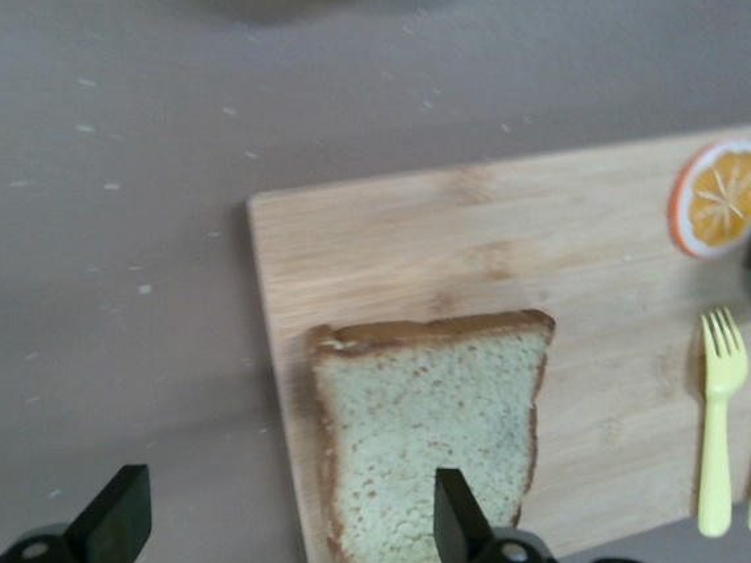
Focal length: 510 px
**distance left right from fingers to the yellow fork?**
right 23.6 centimetres

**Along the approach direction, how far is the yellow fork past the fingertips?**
12.7 centimetres

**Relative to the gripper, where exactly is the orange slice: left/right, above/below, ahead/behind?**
right 20.5 centimetres / up 9.8 centimetres / forward 9.9 centimetres

